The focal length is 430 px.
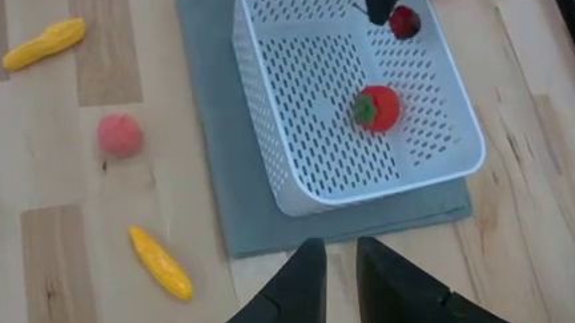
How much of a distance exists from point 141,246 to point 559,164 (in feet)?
1.351

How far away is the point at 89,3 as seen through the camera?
1.180 ft

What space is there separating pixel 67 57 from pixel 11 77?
1.62 inches

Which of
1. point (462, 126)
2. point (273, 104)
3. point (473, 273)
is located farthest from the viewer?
point (473, 273)

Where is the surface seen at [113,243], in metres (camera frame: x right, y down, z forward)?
(-0.121, 0.058, 0.302)

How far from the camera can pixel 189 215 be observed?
1.059 feet

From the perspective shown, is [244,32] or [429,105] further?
[429,105]

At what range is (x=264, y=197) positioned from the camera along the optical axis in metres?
0.334

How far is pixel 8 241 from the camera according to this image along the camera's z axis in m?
0.286

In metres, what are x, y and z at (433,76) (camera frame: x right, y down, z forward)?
(0.116, -0.067, 0.342)

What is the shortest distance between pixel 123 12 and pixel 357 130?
22.0 cm

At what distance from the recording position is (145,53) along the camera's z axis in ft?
1.172

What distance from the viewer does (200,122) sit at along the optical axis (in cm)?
34.9

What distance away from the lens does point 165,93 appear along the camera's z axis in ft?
1.149

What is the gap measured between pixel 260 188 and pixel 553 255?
28.9cm

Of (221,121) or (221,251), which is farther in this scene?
(221,121)

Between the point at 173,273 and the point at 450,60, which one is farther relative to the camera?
the point at 450,60

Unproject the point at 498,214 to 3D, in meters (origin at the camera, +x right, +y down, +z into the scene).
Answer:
(0.198, 0.050, 0.396)

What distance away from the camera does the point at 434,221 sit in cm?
37.0

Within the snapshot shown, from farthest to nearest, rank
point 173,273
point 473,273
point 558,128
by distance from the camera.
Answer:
point 558,128
point 473,273
point 173,273

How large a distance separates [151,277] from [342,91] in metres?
0.223

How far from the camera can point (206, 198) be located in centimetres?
33.0

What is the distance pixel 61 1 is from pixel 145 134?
131 millimetres
